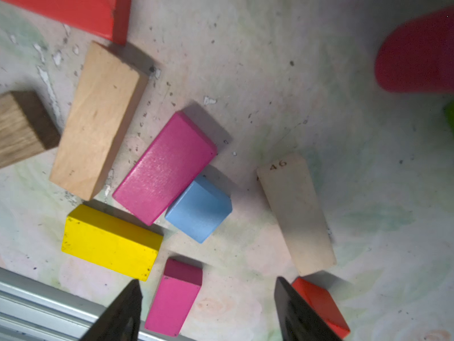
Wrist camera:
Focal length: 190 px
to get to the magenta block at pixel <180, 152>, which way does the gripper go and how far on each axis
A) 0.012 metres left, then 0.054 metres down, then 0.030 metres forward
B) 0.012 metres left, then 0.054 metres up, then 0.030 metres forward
B
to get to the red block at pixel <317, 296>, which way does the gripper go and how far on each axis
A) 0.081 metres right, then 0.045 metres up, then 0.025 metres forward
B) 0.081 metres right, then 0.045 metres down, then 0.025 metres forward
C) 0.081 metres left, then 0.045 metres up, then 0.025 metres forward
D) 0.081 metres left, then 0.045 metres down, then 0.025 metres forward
B
